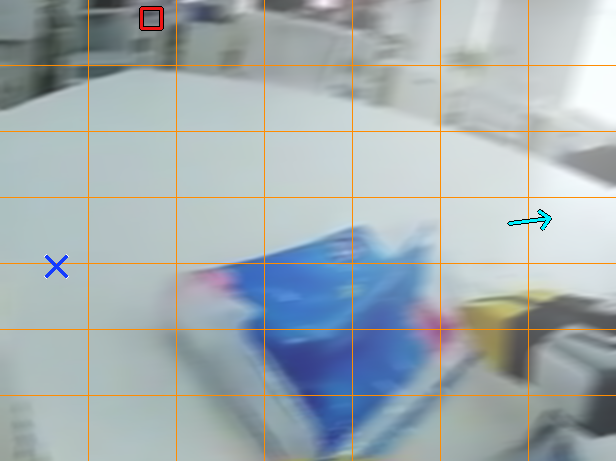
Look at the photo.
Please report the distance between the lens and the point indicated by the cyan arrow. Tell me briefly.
The depth is 43.3 centimetres.
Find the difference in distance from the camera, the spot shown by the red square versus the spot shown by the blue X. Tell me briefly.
The spot shown by the red square sits 258.0 centimetres further back.
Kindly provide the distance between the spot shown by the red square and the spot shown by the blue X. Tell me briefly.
They're about 325.0 centimetres apart.
